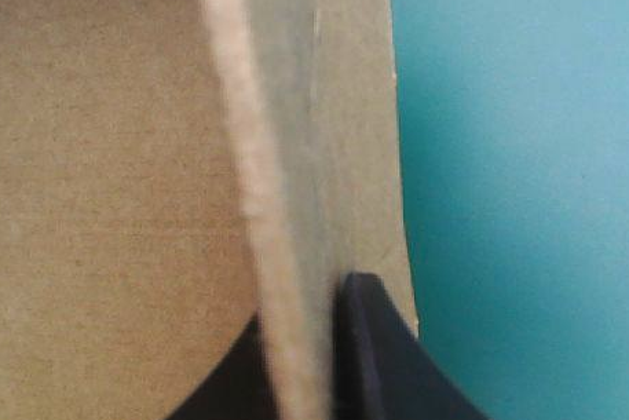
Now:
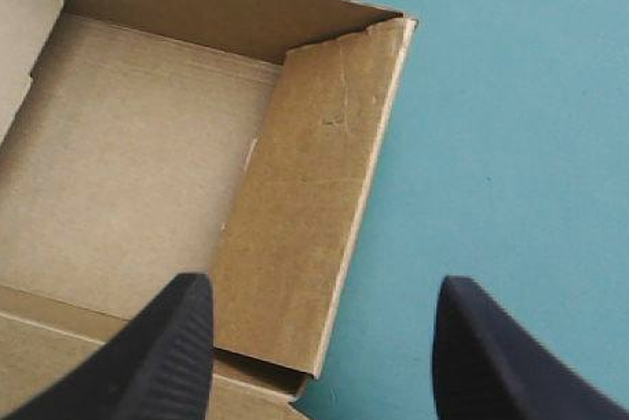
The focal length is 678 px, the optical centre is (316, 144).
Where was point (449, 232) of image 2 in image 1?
[623, 219]
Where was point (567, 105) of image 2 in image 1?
out of view
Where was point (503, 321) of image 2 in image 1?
on the gripper
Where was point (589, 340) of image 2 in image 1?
out of view
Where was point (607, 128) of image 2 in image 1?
out of view
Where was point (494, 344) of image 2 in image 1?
on the gripper
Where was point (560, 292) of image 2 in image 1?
out of view
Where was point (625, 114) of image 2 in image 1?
out of view
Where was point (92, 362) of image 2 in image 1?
on the gripper
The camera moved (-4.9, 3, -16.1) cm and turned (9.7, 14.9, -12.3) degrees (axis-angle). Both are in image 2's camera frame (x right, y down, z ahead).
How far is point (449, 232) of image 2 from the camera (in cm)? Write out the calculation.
In image 1: (623, 219)
Lens distortion: small
With the camera's turn undone = (623, 219) rotated by (-9.7, -14.9, 12.3) degrees = (404, 372)
Disparity in y = 372 - 232 = 140 px
Pixels from centre = 372 - 144 = 228 px
Depth = (focal length * move down - pixels from centre * move ahead) / disparity = (678 * 3 - 228 * (-16.1)) / 140 = (2034 - (-3670.8)) / 140 = 5704.8 / 140 = 40.7 cm
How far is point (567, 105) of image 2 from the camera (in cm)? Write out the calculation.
In image 1: out of view, so can't triangulate
Depth ≈ 43.9 cm
